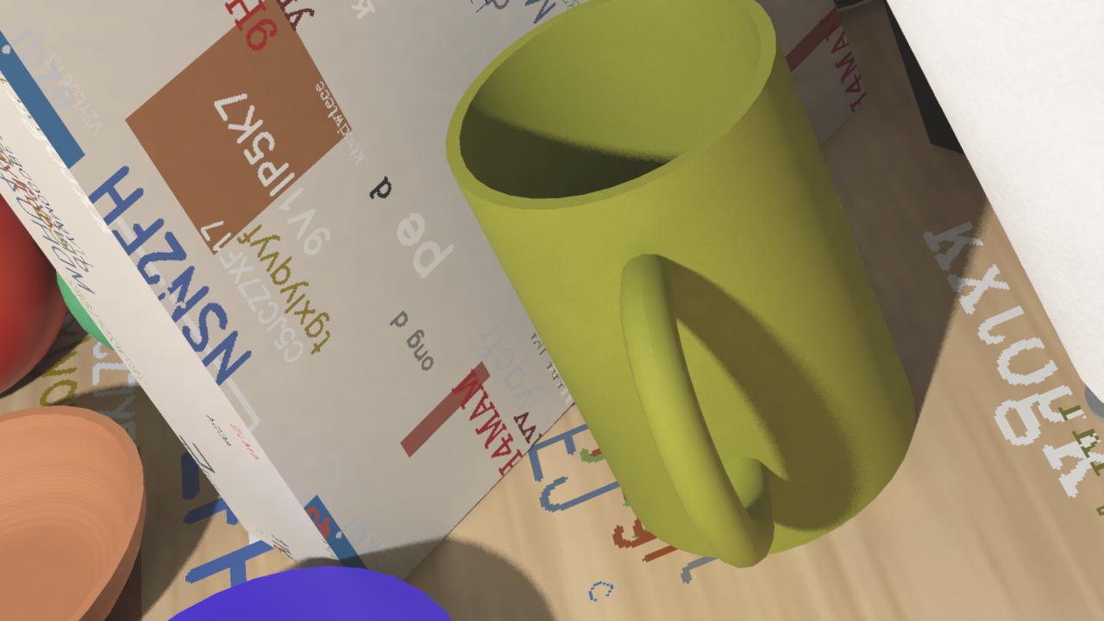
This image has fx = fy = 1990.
nearer the camera, the mug @ x=696, y=252 or the spot at x=798, y=7:
the mug @ x=696, y=252
est. distance the mug @ x=696, y=252 to the spot at x=887, y=417:
0.07m
further back: the spot at x=676, y=292 or the spot at x=72, y=300:
the spot at x=72, y=300
depth to the spot at x=118, y=227:
0.38m
range the spot at x=500, y=298 to the spot at x=798, y=7:
0.11m
depth at the spot at x=1049, y=546:
0.40m
